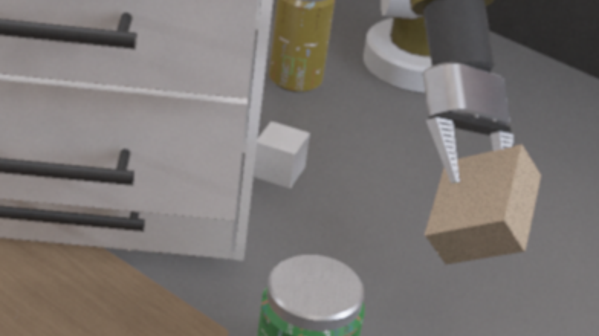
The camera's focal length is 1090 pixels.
farther item, the surface at (46, 211) vs the cube seen at (280, 155) = the cube seen at (280, 155)
closest to lens, the jar seen at (301, 29) or the box seen at (485, 206) = the box
the surface at (193, 248) z-depth = 97.1 cm
lens-to-surface at (129, 213) distance = 94.8 cm
camera depth of the surface at (344, 25) = 139.0 cm
distance camera to the surface at (314, 309) = 80.8 cm
far object the surface at (46, 321) vs the surface at (269, 72) = the surface at (269, 72)
